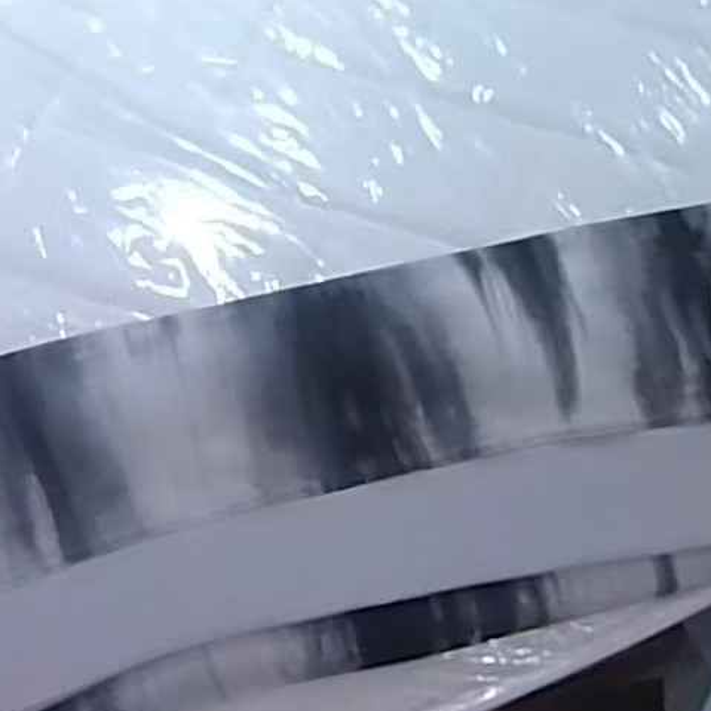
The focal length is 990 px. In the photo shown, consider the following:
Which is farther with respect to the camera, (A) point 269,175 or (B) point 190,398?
(A) point 269,175

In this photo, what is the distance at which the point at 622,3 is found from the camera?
2.351 ft

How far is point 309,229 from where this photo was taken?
2.032 feet

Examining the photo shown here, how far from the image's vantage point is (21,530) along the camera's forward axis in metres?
0.508

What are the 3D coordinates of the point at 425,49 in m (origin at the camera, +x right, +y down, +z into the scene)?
(0.048, -0.213, 0.680)

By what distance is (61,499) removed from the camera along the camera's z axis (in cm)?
51.3

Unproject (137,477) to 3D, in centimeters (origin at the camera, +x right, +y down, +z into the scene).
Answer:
(-11.5, 6.4, 51.5)

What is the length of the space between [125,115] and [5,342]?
0.177 meters

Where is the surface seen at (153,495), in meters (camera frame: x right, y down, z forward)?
(-0.106, 0.073, 0.515)

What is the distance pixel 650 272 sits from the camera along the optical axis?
0.584 m

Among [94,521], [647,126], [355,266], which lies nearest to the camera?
[94,521]

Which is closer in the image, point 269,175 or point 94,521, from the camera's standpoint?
point 94,521

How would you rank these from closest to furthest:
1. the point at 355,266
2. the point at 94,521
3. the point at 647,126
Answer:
the point at 94,521, the point at 355,266, the point at 647,126

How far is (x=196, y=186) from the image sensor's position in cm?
62.2

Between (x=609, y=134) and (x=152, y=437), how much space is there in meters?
0.374

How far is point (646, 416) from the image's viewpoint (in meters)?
0.549

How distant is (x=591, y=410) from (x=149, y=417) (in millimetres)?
237

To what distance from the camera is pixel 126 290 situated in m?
0.592

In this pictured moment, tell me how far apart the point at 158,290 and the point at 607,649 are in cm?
32.6

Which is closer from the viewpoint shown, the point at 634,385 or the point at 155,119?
the point at 634,385

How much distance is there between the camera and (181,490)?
0.517 metres

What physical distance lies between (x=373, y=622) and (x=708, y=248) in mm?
300

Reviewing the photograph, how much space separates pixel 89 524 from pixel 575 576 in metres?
0.252
